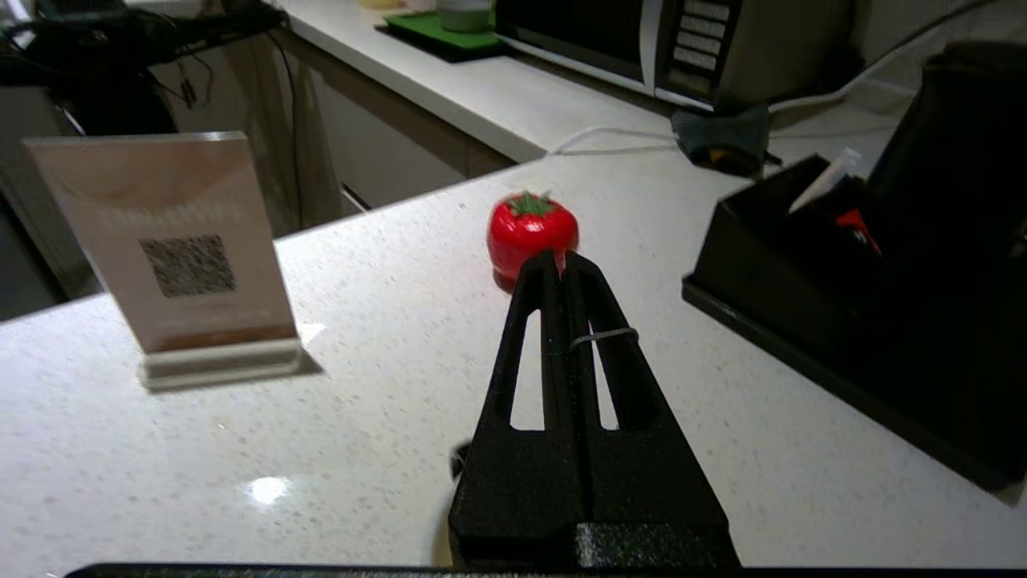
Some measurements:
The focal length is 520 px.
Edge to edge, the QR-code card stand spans 0.103 metres.
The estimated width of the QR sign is 0.043 metres.
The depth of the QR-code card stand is 0.287 metres.
